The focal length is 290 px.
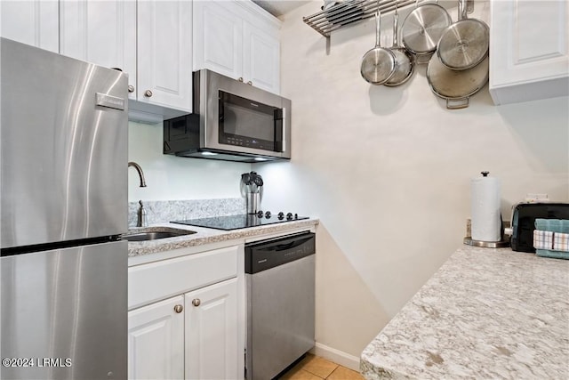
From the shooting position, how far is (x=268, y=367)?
1.70m

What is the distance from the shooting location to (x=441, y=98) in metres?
1.67

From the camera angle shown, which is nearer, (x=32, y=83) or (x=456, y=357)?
(x=456, y=357)

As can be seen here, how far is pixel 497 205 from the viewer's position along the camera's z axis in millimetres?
1323

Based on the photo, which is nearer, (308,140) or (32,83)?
(32,83)

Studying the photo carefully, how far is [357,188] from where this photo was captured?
1.99 meters

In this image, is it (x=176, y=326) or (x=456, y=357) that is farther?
(x=176, y=326)

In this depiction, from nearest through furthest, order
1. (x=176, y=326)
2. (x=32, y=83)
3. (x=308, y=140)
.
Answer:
(x=32, y=83)
(x=176, y=326)
(x=308, y=140)

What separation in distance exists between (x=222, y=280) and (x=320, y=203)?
0.94 metres

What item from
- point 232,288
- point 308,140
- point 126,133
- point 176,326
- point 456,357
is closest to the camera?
point 456,357

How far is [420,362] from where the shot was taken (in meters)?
0.45

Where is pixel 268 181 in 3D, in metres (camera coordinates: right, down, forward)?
(-0.13, -0.07, 2.45)

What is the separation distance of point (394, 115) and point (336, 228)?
2.75ft

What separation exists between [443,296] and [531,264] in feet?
1.84

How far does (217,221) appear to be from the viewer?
6.47 feet

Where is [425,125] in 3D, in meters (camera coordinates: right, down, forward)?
(0.83, -0.38, 1.73)

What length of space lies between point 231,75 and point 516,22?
147 centimetres

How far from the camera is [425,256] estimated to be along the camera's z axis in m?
1.73

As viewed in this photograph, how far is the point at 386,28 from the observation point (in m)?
1.85

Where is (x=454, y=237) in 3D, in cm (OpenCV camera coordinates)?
(95, 26, 164)

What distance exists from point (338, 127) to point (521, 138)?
1024mm

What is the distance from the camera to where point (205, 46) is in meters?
1.75

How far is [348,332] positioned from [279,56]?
212 centimetres
